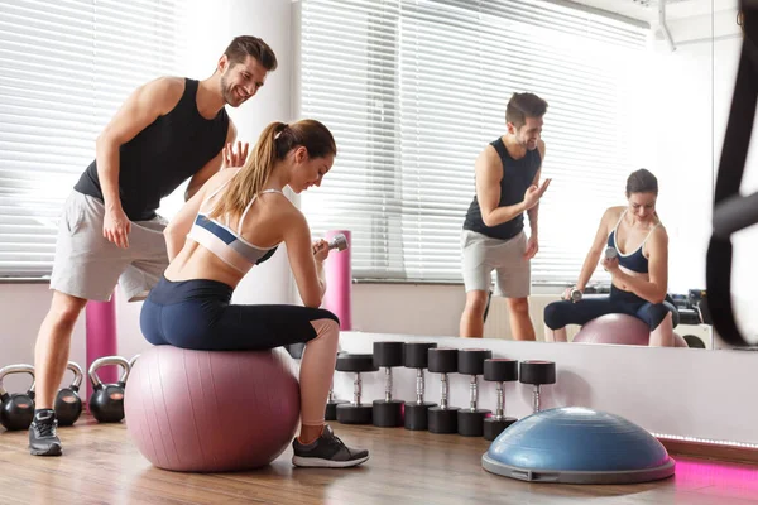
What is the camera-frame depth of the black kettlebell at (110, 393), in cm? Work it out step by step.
Edges: (109, 355), (109, 423)
True size across the view ≈ 30.0 cm
Apparent size = 423 - 355 = 68 px
Focal length ≈ 940 px
Distance from the camera = focal length × true size / apparent size = 940 × 30.0 / 68 = 414.7 cm
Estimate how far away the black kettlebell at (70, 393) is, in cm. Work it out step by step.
Edges: (69, 360), (68, 426)
True size across the view ≈ 28.4 cm
Apparent size = √((69 - 68)² + (426 - 360)²) = 66 px
Distance from the camera = focal length × true size / apparent size = 940 × 28.4 / 66 = 404.5 cm
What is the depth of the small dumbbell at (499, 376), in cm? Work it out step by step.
Edges: (492, 358), (492, 440)
True size across the view ≈ 32.2 cm
Apparent size = 440 - 358 = 82 px
Distance from the camera = focal length × true size / apparent size = 940 × 32.2 / 82 = 369.1 cm
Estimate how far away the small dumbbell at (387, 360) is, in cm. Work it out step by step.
Edges: (388, 341), (388, 427)
True size across the view ≈ 37.5 cm
Apparent size = 427 - 341 = 86 px
Distance from the camera = focal length × true size / apparent size = 940 × 37.5 / 86 = 409.9 cm
